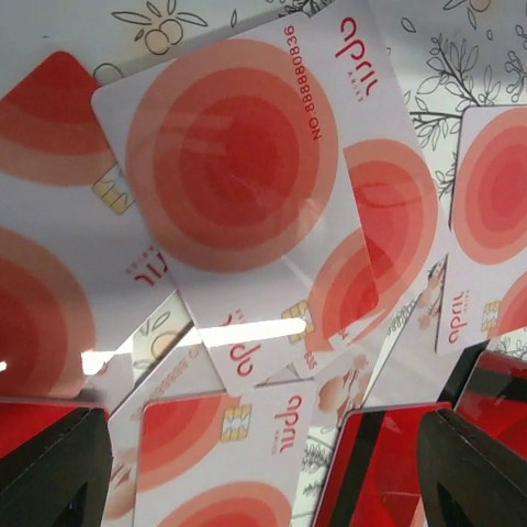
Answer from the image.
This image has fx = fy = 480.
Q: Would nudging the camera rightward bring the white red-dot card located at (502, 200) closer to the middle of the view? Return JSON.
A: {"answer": "yes"}
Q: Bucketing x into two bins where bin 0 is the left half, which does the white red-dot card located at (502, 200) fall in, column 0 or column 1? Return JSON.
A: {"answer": "column 1"}
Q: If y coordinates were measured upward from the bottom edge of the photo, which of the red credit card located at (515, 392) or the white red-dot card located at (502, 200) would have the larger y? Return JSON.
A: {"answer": "the white red-dot card"}
